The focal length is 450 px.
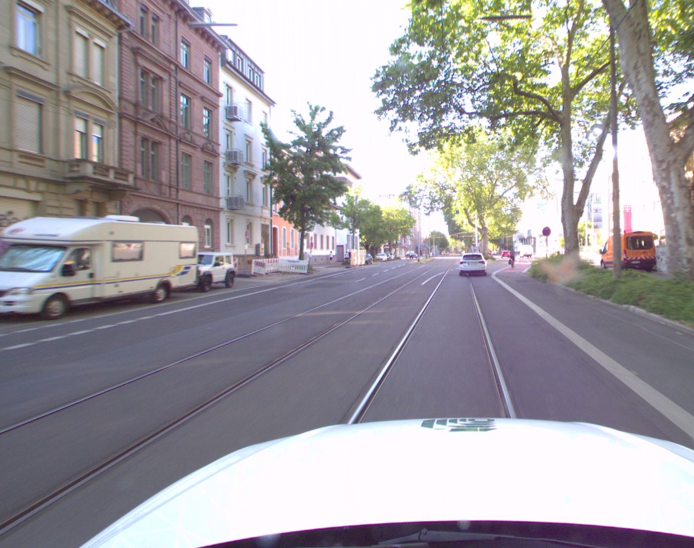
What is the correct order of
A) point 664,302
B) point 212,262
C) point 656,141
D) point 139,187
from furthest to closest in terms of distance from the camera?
point 139,187, point 212,262, point 656,141, point 664,302

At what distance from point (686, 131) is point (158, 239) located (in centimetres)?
1682

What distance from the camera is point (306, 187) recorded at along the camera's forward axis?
3718 cm

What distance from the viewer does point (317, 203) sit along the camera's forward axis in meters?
36.5

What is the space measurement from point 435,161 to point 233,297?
4485 centimetres

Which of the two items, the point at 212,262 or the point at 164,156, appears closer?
the point at 212,262

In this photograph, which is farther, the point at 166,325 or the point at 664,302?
the point at 166,325

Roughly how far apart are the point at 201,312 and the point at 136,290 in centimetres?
411

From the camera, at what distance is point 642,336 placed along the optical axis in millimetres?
6893

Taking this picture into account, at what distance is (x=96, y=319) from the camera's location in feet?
45.2

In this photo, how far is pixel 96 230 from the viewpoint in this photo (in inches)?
588

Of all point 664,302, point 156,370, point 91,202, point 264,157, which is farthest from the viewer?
point 264,157

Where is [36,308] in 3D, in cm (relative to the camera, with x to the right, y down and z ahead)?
(-753, 79, 1365)

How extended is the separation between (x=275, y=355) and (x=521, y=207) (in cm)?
6108

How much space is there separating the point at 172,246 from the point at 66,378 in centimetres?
1195

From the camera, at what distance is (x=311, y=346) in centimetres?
769

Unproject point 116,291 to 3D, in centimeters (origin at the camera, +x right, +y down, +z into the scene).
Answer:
(-669, 46, 1584)

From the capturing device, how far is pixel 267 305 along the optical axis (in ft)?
47.6

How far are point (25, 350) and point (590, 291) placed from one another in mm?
14058

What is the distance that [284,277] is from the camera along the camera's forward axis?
105ft

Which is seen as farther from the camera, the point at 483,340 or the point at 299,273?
the point at 299,273

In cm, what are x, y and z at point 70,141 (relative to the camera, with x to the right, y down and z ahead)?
(-1142, -575, 2245)

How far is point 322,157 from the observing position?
3702cm
